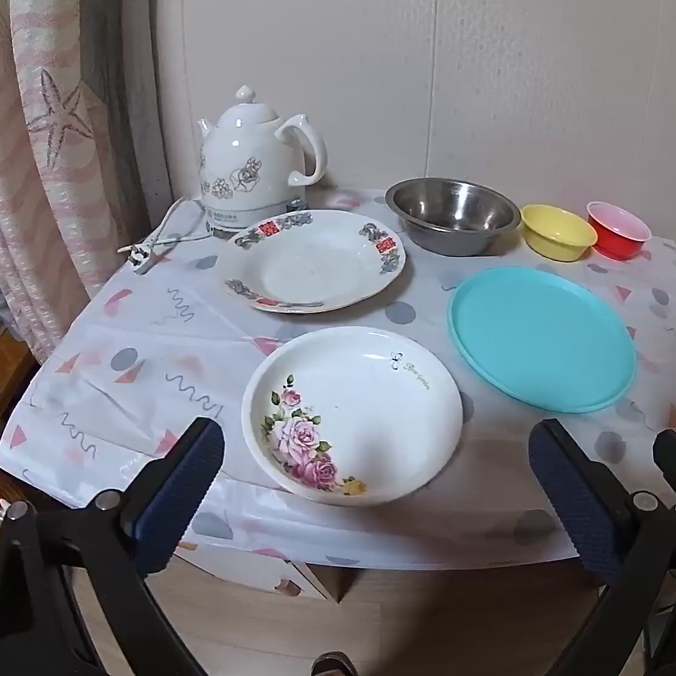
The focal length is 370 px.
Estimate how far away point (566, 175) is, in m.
0.563
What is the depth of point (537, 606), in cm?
69.1
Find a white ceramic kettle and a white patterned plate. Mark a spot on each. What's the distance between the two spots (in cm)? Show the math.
White ceramic kettle: at (252, 158), depth ~ 41.1 cm
White patterned plate: at (316, 259), depth ~ 42.7 cm
Offset in the image plane ~ 15.1 cm
Depth offset = 42.7 - 41.1 = 1.6 cm
Distance = sqrt(offset in the image plane**2 + depth offset**2) = sqrt(15.1**2 + 1.6**2) = 15.2 cm
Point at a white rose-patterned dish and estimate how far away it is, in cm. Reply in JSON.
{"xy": [349, 414], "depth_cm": 26.6}
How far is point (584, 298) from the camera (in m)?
0.389
